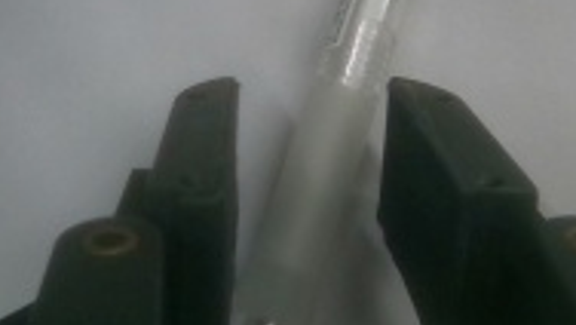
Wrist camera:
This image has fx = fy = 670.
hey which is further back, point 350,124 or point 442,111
point 350,124
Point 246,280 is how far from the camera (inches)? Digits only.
4.2
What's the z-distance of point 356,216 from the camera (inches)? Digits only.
4.4
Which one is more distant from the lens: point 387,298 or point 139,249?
point 387,298
